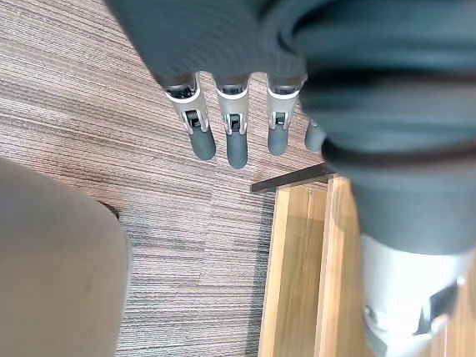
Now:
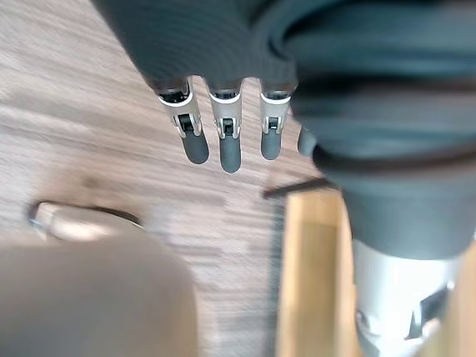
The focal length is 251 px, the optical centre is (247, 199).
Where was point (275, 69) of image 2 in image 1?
on the gripper
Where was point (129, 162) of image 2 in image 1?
[110, 151]
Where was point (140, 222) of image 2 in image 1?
[120, 214]
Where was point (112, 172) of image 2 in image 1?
[91, 160]
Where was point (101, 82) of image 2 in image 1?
[83, 69]
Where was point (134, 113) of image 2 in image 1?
[117, 100]
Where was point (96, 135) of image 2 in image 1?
[76, 122]
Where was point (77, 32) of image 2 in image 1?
[60, 17]
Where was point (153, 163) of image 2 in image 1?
[136, 152]
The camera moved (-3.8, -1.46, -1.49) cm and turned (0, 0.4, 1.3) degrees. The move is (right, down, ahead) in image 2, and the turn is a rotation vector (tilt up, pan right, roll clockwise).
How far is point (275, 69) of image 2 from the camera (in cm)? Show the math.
Match in image 1: it moves with the camera, so can't triangulate
Depth ~ 7.5 cm
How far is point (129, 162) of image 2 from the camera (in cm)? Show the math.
Match in image 1: (110, 151)
Lens distortion: small
Without the rotation = (110, 151) rotated by (0, -0.4, -1.3) degrees = (107, 154)
Shift in x = 107 - 129 = -22 px
Pixels from centre = 107 - 247 = -140 px
Depth = (focal length * move right - pixels from centre * move ahead) / shift = (251 * (-3.8) - (-140) * (-1.49)) / (-22) = (-953.8 - 208.6) / (-22) = -1162.4 / (-22) = 52.8 cm
